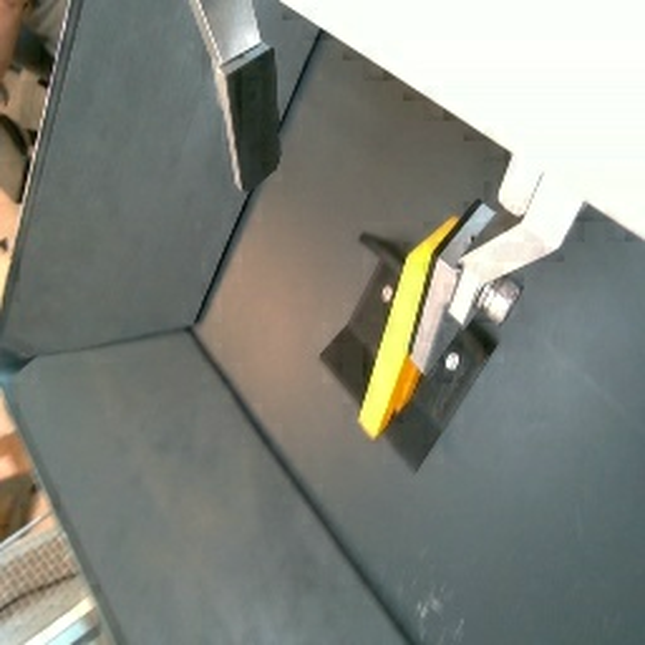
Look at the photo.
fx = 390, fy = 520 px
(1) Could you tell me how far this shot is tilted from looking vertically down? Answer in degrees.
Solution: 29
